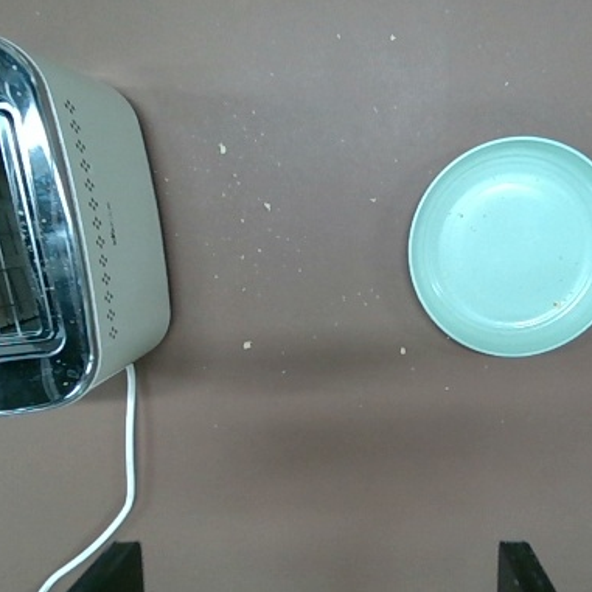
**Distance from the jaw tips to the toaster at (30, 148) along the approach axis in mm? No need to be exact. Reply in plain English.**
The approach depth from the fingertips to the toaster is about 227 mm.

**Compute the x-y correction (gripper frame, no approach) needed to point the gripper at the toaster. Give it in mm. No need to be exact. Reply in plain English.**
To point right at the toaster, I need to shift 199 mm to the left and 155 mm up.

